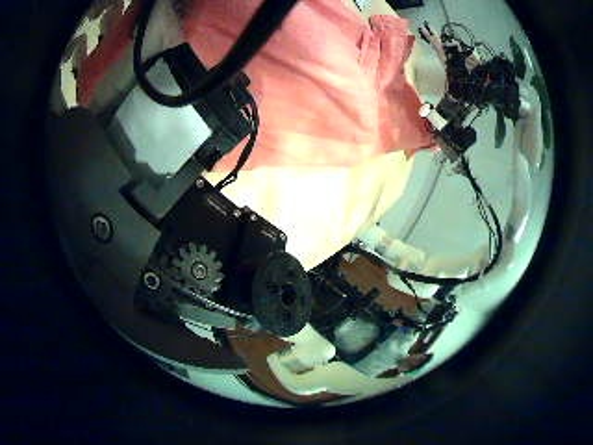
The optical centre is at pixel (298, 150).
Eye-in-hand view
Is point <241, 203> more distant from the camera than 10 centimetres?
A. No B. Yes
B
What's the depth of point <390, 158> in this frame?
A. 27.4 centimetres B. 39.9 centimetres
B
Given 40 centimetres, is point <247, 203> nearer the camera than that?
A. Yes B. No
A
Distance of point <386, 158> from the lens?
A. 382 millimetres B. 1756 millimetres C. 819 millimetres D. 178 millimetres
A
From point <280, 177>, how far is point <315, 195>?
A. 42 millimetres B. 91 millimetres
B
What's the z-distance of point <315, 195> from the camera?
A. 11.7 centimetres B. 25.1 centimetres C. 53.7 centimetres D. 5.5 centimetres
B
